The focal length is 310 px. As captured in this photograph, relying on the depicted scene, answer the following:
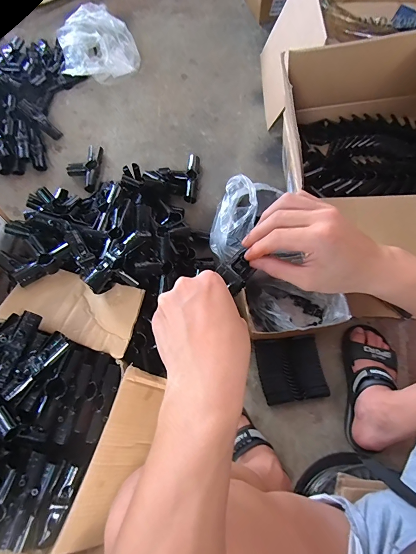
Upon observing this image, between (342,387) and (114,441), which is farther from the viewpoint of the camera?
(342,387)

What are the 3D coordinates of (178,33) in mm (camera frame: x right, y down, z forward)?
(-99, -826, 1078)

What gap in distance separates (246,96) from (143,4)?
549 mm

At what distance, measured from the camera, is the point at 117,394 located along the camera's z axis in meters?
0.555

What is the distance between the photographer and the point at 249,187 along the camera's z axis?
0.710 metres

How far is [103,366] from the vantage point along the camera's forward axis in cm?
56.2

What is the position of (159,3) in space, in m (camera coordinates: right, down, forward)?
(-0.173, -0.969, 1.129)

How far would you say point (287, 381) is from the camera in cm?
65.9

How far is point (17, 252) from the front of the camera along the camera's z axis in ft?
2.455

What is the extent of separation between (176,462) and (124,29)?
3.937 ft

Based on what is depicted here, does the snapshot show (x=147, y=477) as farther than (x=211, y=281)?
No

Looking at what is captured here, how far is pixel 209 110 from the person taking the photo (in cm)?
96.2

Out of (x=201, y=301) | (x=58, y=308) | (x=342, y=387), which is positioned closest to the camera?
(x=201, y=301)

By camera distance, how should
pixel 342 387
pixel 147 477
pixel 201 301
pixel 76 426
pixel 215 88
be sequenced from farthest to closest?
pixel 215 88
pixel 342 387
pixel 76 426
pixel 201 301
pixel 147 477

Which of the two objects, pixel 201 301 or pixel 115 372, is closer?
pixel 201 301

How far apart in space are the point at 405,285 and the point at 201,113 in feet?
2.789

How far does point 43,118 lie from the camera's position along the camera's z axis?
90.6 centimetres

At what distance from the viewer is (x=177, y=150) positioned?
902mm

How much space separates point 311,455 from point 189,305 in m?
0.560

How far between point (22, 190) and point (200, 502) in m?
0.920

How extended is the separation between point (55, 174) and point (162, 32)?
2.081 feet

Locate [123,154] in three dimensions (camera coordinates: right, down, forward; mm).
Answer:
(-241, -350, 900)

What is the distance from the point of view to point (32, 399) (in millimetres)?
524
